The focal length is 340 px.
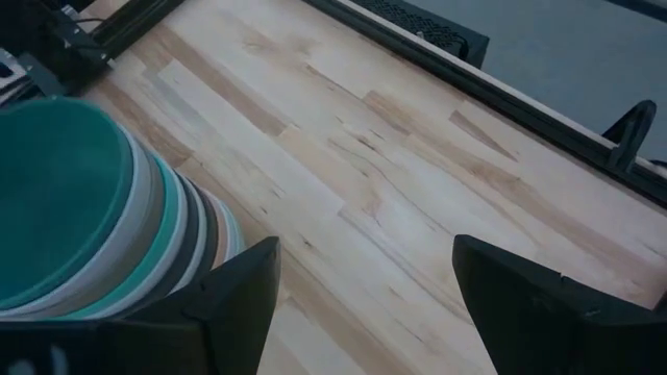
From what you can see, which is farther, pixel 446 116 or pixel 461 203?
pixel 446 116

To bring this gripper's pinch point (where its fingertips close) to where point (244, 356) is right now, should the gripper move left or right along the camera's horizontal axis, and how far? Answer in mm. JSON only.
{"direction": "left", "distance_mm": 31}

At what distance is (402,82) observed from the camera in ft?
1.639

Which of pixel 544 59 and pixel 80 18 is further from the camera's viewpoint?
pixel 544 59

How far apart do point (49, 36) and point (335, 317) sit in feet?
2.104

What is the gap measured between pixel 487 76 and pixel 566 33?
1444mm

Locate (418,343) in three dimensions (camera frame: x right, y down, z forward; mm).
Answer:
(91, 168, 369)

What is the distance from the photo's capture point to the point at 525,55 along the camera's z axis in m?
1.503

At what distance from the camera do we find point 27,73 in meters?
0.600

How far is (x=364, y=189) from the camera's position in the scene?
44.7 centimetres

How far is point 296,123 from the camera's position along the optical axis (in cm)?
50.4

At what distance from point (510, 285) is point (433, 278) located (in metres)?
0.333

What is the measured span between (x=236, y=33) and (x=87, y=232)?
46.9cm

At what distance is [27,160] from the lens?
9.79 inches

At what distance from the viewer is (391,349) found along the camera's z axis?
1.217 feet

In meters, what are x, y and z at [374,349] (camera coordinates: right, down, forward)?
(0.044, 0.177, 0.374)

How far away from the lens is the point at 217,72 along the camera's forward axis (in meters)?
0.570

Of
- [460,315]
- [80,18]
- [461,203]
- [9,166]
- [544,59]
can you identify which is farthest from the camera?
[544,59]

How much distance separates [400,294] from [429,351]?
6.6 centimetres

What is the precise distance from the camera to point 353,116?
0.492 m

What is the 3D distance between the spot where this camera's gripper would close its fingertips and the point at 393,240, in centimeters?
31.5

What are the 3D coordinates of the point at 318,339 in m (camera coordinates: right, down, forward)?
(-0.019, 0.171, 0.386)

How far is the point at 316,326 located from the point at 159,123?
406 mm

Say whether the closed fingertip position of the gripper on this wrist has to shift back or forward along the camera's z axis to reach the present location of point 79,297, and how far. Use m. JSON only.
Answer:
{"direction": "forward", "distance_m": 0.105}

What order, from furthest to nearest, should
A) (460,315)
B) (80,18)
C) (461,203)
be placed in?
1. (80,18)
2. (461,203)
3. (460,315)

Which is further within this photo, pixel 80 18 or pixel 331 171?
pixel 80 18

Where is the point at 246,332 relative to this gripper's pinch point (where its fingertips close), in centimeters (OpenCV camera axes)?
(-3.1, 1.4, -3.3)
